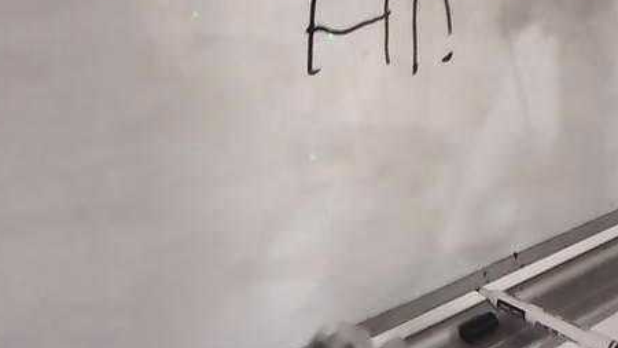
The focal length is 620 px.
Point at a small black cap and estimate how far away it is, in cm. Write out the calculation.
Position in the image: (477, 326)
Edge pixels: (460, 337), (496, 316)
Size in the image = sqrt((496 - 460)^2 + (337 - 316)^2) = 42 px
Physical size ≈ 3.6 cm
Depth = focal length * physical size / size in the image = 620 * 3.6 / 42 = 53.1 cm
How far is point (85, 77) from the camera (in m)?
0.319
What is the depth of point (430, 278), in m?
0.515
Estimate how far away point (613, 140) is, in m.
0.598
